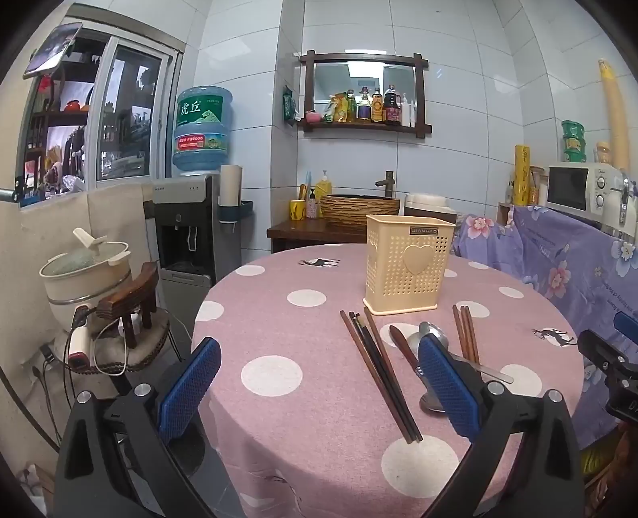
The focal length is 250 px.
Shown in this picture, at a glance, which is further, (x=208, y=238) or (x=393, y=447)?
(x=208, y=238)

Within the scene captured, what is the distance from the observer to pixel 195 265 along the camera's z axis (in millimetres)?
985

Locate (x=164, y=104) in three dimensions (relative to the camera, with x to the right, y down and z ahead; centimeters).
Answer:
(-76.2, -77.7, 86.1)

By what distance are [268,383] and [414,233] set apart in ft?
0.947

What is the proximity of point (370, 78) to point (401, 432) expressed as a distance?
163.1cm

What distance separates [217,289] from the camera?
469 millimetres

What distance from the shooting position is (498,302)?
41.7cm

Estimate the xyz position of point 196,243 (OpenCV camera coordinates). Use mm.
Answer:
(-515, -67, 942)

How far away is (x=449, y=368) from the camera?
74 millimetres

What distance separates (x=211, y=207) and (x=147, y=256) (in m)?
0.406

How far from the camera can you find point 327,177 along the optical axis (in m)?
1.411

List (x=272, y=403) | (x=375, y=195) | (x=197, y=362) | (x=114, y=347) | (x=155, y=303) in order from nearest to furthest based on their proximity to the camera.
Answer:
1. (x=197, y=362)
2. (x=272, y=403)
3. (x=114, y=347)
4. (x=155, y=303)
5. (x=375, y=195)

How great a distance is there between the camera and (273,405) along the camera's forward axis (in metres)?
0.213

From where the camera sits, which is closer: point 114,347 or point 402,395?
point 402,395

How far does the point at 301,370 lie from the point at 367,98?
4.611 feet

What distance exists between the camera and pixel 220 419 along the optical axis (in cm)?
20.5

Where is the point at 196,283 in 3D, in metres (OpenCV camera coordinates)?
(-0.528, 0.100, 0.967)

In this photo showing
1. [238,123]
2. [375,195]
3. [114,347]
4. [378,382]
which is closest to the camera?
[378,382]

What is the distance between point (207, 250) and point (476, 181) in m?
1.510

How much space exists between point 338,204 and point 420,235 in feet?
2.344

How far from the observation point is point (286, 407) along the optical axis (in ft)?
0.693

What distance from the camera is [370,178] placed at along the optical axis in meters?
1.366

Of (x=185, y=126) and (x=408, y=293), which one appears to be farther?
(x=185, y=126)
